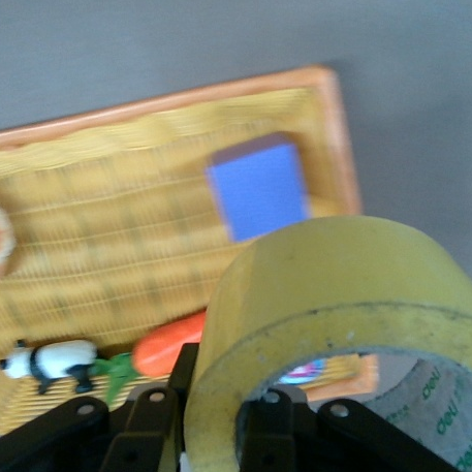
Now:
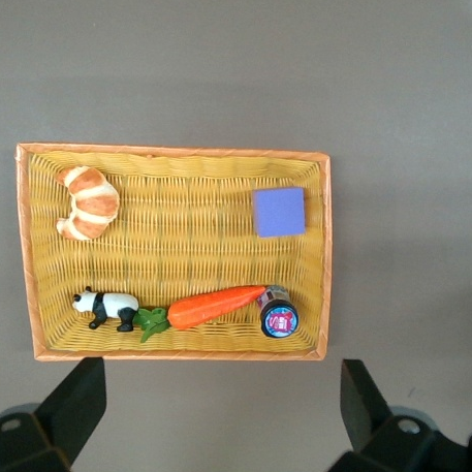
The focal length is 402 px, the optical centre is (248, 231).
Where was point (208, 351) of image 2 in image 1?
hidden
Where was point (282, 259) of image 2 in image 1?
hidden
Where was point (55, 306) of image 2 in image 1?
out of view
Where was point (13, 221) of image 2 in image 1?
out of view
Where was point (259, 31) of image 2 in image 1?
out of view
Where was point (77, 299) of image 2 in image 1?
[5, 365]
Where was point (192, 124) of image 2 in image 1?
[83, 62]
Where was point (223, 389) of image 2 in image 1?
hidden
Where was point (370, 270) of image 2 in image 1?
[430, 232]
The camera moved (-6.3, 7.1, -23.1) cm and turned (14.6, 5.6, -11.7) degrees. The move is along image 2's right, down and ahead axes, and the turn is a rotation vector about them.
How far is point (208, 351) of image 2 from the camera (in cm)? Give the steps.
Same point in image 1: hidden, so can't triangulate
Estimated depth ~ 54.3 cm
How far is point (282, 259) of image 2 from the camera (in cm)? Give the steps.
Same point in image 1: hidden, so can't triangulate
Estimated depth ~ 59.2 cm
